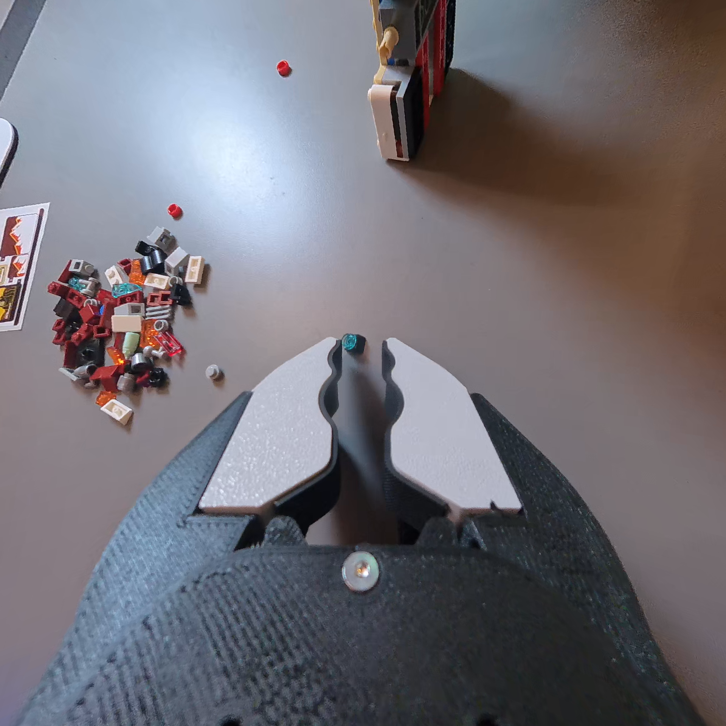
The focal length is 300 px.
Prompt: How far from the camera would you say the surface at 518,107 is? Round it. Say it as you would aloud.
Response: Sixteen centimetres

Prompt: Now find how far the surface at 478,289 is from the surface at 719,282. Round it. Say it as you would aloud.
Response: Nine centimetres

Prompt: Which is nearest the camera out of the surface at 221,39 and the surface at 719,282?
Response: The surface at 719,282

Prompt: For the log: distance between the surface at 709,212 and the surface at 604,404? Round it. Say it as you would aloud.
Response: Nine centimetres

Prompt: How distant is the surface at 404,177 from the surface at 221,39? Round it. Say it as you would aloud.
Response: Nineteen centimetres

